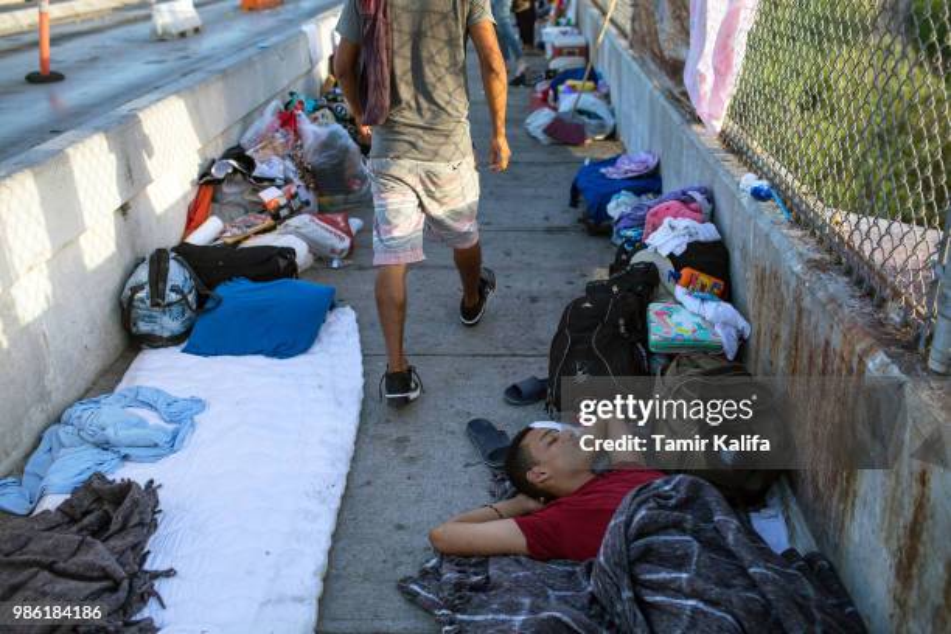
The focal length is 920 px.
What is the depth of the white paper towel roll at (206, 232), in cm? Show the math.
Endpoints: (190, 244), (220, 218)
Actual size ~ 24.2 cm
Size in the image = sqrt((220 - 190)**2 + (244 - 218)**2) = 40 px
Distance = focal length * actual size / size in the image = 920 * 24.2 / 40 = 556.6 cm
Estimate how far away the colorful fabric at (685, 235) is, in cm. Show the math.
Endpoints: (648, 247), (712, 223)
Actual size ~ 34.3 cm
Size in the image = sqrt((712 - 648)**2 + (247 - 223)**2) = 68 px
Distance = focal length * actual size / size in the image = 920 * 34.3 / 68 = 464.1 cm
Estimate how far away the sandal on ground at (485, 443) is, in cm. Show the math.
Endpoints: (469, 420), (503, 467)
Actual size ~ 24.0 cm
Size in the image = sqrt((503 - 469)**2 + (467 - 420)**2) = 58 px
Distance = focal length * actual size / size in the image = 920 * 24.0 / 58 = 380.7 cm
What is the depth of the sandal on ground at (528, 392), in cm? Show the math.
Endpoints: (503, 397), (547, 386)
Actual size ~ 20.7 cm
Size in the image = sqrt((547 - 503)**2 + (397 - 386)**2) = 45 px
Distance = focal length * actual size / size in the image = 920 * 20.7 / 45 = 423.2 cm
